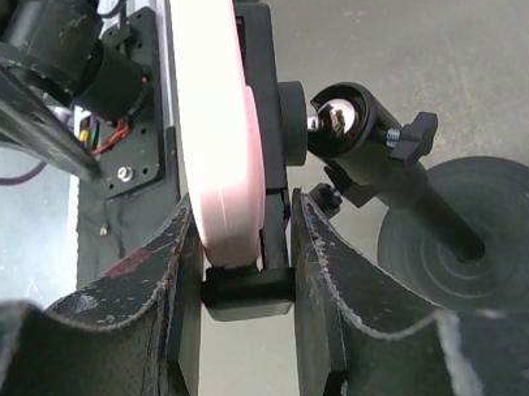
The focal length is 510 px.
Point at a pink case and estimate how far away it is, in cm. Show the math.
Location: (216, 106)
Edges: (177, 91), (243, 83)
Apparent span = √((243 − 177)² + (91 − 83)²) = 66 px
Actual span ≈ 1.2 cm
Depth = focal length × actual span ÷ apparent span = 510 × 1.2 ÷ 66 = 9.3 cm
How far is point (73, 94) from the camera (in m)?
0.42
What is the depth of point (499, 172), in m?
0.28
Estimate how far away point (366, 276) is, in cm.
8.8
